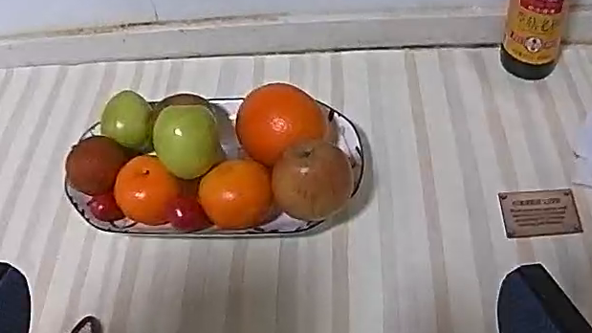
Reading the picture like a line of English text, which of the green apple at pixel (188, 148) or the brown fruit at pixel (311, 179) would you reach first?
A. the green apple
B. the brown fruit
A
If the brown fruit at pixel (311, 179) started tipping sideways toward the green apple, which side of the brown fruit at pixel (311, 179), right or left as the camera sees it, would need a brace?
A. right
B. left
B
